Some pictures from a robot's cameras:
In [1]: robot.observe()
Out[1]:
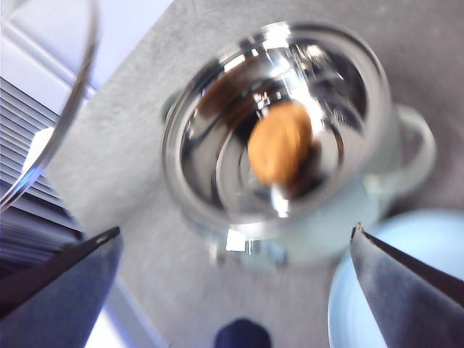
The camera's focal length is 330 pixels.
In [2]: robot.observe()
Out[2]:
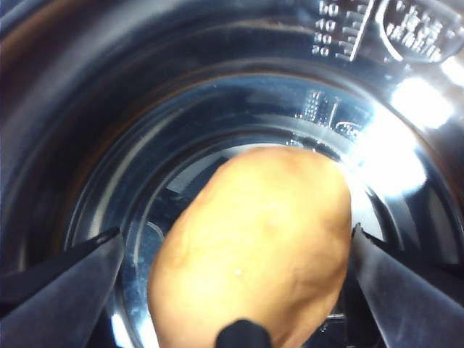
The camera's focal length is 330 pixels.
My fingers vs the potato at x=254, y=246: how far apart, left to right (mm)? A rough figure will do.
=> right by 5
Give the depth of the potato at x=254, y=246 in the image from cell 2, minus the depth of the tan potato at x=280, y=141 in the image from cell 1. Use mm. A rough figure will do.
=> -253
